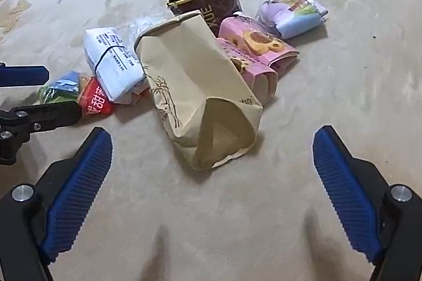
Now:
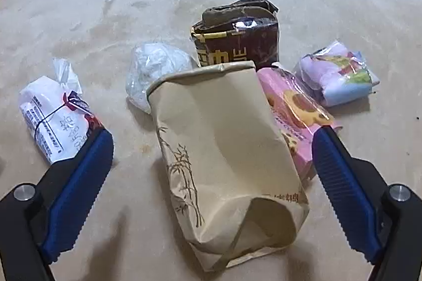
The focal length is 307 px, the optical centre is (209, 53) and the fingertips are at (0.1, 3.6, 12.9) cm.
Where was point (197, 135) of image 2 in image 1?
[170, 69]
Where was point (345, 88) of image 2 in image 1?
[295, 21]
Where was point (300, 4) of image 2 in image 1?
out of view
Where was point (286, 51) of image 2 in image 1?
[252, 3]
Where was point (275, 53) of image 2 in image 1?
[236, 5]
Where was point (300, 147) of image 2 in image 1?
[250, 66]
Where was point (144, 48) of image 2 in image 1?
[135, 23]
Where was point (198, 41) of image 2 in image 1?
[173, 8]
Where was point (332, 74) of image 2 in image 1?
[283, 12]
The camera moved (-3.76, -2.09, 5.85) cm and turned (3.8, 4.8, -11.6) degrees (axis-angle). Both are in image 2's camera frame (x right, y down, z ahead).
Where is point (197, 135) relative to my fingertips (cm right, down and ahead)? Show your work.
In image 1: (170, 69)
Lens distortion: small
Without the rotation = (170, 69) rotated by (-3.8, -4.8, 11.6) degrees = (139, 79)
Shift in x = 139 - 197 = -58 px
Pixels from centre = 139 - 209 = -70 px
Depth = (focal length * move right - pixels from centre * move ahead) / shift = (307 * (-3.76) - (-70) * 5.85) / (-58) = (-1154.32 - (-409.5)) / (-58) = -744.82 / (-58) = 12.8 cm
Right of the camera = (x - centre x) * depth / focal length = (197 - 209) * 12.8 / 307 = -0.5 cm
Down from the camera = (y - centre y) * depth / focal length = (135 - 53) * 12.8 / 307 = 3.4 cm
From the fingertips = (right, down, depth) - fingertips = (-0.5, 3.4, 12.8) - (0.1, 3.6, 12.9) = (-0.6, -0.2, -0.1) cm
Between the fingers? yes
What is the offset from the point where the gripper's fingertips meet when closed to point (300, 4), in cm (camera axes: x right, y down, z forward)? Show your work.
In image 1: out of view, so can't triangulate
Depth by eye ≈ 29.5 cm
Right of the camera ≈ 9.0 cm
Down from the camera ≈ -4.9 cm
From the fingertips = (right, down, depth) - fingertips = (9.0, -4.9, 29.5) - (0.1, 3.6, 12.9) = (8.9, -8.5, 16.6) cm
Between the fingers? no
